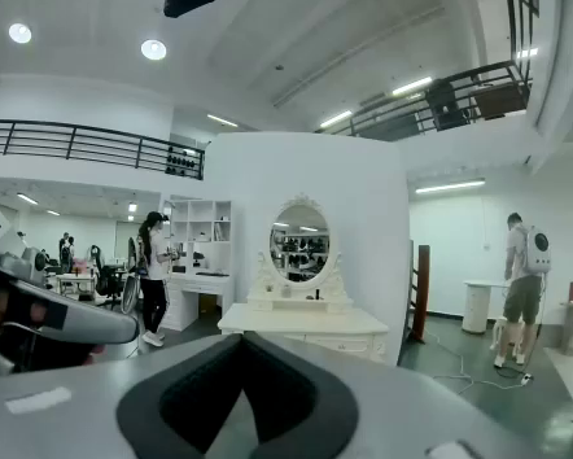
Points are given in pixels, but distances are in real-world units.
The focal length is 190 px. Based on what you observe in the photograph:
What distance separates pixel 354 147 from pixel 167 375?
6.543 ft

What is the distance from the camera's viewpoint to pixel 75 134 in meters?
2.303

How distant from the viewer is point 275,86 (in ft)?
15.877

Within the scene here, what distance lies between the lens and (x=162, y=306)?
184.9cm

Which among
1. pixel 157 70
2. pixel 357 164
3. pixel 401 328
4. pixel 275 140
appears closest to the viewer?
pixel 401 328

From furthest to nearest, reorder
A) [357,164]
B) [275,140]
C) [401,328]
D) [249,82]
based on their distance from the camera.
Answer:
[249,82] → [275,140] → [357,164] → [401,328]

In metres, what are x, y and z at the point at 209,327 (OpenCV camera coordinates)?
(-1.044, 1.400, 2.437)

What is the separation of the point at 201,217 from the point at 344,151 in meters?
2.071

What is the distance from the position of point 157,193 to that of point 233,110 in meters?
3.069

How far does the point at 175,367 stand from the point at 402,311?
5.504ft

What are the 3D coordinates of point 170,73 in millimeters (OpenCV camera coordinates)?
(-2528, -3798, 3405)

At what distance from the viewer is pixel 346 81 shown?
465.3 centimetres

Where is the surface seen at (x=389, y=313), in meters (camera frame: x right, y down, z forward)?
(0.796, 0.613, 1.390)

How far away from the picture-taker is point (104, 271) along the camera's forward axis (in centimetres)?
220.5

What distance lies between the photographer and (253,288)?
1389 millimetres

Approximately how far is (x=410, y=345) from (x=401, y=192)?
6.592 ft

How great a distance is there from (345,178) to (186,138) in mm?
4598

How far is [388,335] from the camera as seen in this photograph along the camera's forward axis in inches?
40.36

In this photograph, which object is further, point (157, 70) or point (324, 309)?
point (157, 70)

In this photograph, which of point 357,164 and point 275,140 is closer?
point 357,164

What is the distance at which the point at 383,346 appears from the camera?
1.023m

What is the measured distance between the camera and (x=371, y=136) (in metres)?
3.325

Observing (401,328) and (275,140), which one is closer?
(401,328)
